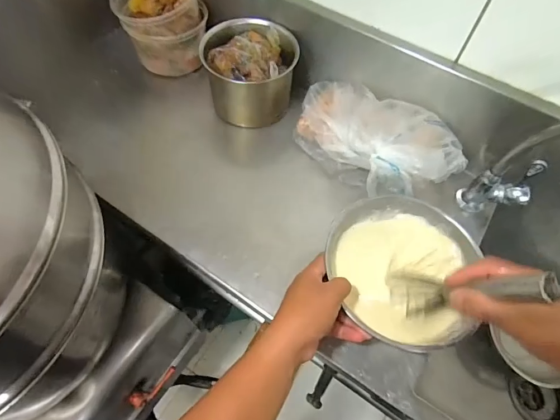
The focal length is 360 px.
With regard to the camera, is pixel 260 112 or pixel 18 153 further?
pixel 260 112

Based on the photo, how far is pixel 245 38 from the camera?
578 mm

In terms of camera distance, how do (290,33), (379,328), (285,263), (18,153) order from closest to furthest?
(18,153), (379,328), (285,263), (290,33)

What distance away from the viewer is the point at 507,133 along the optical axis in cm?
52.8

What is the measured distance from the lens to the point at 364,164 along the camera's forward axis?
1.808 ft

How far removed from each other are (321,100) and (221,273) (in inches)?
12.40

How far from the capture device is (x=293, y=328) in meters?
0.331

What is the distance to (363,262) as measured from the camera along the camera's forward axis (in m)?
0.461

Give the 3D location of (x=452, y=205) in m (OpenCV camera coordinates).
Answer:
(0.283, -0.007, 0.588)

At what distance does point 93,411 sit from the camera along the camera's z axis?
1.868ft

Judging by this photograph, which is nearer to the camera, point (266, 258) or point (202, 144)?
point (266, 258)

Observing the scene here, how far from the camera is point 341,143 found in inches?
21.57

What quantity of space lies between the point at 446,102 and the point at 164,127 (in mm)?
489

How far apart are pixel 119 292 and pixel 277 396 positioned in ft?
1.232

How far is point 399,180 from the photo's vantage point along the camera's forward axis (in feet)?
1.657

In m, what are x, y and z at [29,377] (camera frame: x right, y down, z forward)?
(-0.269, 0.180, 0.385)

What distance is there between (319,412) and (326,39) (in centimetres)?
107.0

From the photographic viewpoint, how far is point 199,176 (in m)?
0.657

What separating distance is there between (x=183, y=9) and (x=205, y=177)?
0.285 metres

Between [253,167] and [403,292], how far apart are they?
36.7 centimetres

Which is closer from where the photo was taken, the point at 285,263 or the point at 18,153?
the point at 18,153

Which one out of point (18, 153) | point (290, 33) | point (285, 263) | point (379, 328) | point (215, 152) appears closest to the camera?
point (18, 153)

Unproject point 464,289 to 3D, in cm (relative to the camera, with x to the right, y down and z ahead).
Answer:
(17.9, 7.7, 34.9)
